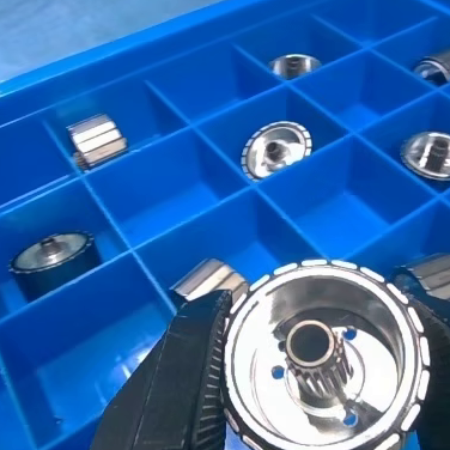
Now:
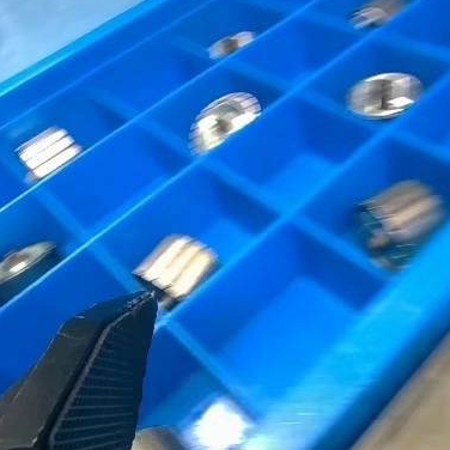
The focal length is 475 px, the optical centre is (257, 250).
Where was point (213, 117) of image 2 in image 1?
[269, 139]
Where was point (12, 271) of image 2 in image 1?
[50, 260]
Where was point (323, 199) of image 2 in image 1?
[368, 254]
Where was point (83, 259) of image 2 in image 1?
[125, 264]
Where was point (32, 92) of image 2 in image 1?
[94, 77]
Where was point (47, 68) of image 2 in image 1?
[113, 56]
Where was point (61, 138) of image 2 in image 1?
[110, 130]
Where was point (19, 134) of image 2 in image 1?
[67, 114]
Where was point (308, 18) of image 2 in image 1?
[376, 58]
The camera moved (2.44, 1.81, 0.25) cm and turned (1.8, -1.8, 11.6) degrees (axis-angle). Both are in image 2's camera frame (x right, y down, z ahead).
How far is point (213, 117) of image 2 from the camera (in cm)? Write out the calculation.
Match in image 1: (269, 139)
Lens distortion: small
Without the rotation = (269, 139) rotated by (-1.8, 1.8, -11.6) degrees = (263, 153)
Shift in x = 263 - 213 = 50 px
Pixels from centre = 263 - 257 = 6 px
Depth = (focal length × move right - pixels from centre × move ahead) / shift = (475 × 2.44 - 6 × 0.25) / 50 = (1159 - 1.5) / 50 = 1157.5 / 50 = 23.1 cm
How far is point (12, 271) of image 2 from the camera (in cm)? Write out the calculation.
Match in image 1: (50, 260)
Lens distortion: small
Without the rotation = (50, 260) rotated by (-1.8, 1.8, -11.6) degrees = (75, 314)
Shift in x = 75 - 12 = 63 px
Pixels from centre = 75 - 257 = -182 px
Depth = (focal length × move right - pixels from centre × move ahead) / shift = (475 × 2.44 - (-182) × 0.25) / 63 = (1159 - (-45.5)) / 63 = 1204.5 / 63 = 19.1 cm
